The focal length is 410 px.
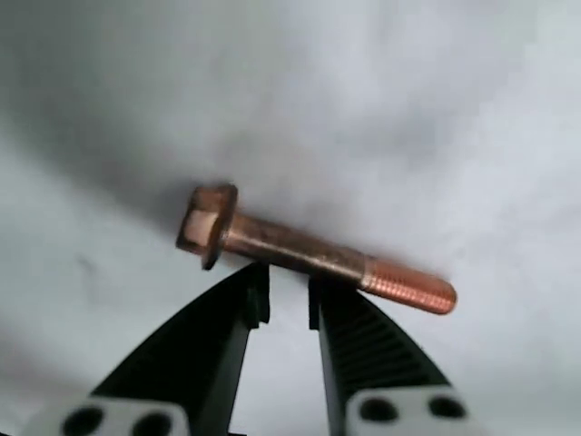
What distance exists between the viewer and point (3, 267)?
139 mm

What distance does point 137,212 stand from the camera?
11.2 cm

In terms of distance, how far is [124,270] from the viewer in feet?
0.427

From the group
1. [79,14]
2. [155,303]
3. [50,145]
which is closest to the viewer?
[79,14]

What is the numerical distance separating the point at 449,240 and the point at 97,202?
93 millimetres

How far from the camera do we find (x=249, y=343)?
15.3cm

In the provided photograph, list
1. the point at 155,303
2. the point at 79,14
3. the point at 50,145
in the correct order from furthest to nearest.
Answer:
1. the point at 155,303
2. the point at 50,145
3. the point at 79,14

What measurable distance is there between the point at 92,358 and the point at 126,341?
27mm

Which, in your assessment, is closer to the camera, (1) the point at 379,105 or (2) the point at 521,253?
(1) the point at 379,105

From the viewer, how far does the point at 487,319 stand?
4.83 inches

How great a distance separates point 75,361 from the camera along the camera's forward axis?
18.1cm

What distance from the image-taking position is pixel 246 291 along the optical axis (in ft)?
0.380

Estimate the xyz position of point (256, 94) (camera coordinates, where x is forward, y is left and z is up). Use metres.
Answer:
(0.084, 0.007, 0.025)

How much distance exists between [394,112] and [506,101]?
2.0 cm

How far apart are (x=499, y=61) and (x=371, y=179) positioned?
34 mm

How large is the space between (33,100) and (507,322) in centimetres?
13.8

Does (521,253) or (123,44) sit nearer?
(123,44)

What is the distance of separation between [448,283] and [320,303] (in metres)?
0.036

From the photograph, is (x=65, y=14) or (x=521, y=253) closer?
(x=65, y=14)

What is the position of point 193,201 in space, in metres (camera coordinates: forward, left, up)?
(0.104, 0.025, 0.004)

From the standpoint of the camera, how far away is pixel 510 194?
9.2 centimetres

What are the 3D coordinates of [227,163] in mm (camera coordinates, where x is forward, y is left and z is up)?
(96, 15, 13)

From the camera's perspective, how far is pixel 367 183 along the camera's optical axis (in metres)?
0.095
